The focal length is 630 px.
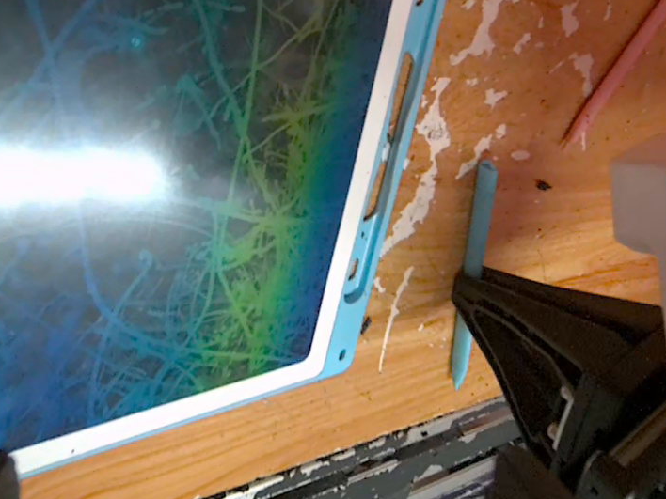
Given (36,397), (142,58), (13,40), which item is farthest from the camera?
(36,397)

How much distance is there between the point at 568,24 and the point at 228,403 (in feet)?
0.644

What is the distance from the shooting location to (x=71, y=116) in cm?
14.8

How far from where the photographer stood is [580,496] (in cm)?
23.8

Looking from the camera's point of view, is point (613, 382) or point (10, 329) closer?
point (10, 329)

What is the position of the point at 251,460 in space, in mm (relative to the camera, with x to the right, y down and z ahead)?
(-34, 76, 270)

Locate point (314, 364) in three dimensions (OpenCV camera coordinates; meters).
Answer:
(-0.009, 0.039, 0.259)

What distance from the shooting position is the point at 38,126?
0.472 ft

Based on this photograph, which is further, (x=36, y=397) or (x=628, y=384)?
(x=628, y=384)

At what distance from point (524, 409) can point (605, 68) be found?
0.483 feet

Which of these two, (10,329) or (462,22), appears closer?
(10,329)

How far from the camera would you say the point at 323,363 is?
0.263 metres

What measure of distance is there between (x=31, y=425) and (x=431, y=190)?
0.537ft

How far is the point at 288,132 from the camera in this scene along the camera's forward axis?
0.642 ft

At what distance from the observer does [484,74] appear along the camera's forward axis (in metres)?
0.248

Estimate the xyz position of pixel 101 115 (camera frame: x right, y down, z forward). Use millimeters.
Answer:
(-59, -32, 153)

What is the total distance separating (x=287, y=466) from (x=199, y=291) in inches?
4.41

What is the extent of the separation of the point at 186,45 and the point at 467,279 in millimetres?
185

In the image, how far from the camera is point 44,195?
0.505ft

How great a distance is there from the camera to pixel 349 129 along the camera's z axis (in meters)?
0.212

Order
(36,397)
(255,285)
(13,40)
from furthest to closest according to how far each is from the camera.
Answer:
1. (255,285)
2. (36,397)
3. (13,40)

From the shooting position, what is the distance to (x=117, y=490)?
0.229m

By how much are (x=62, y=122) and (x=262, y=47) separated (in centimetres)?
6.0
